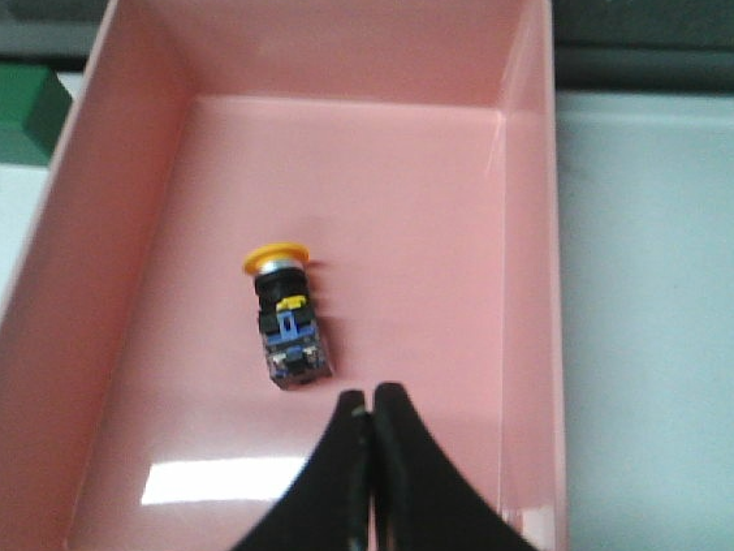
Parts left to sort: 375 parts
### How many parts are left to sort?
375 parts

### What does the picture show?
A dark gripper reaches over a pink bin holding a single black component with a yellow-orange round cap and blue and yellow details.

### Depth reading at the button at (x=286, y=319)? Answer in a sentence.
The distance from the camera to the button at (x=286, y=319) is 33.4 centimeters.

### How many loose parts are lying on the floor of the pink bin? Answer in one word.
One

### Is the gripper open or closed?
It looks closed

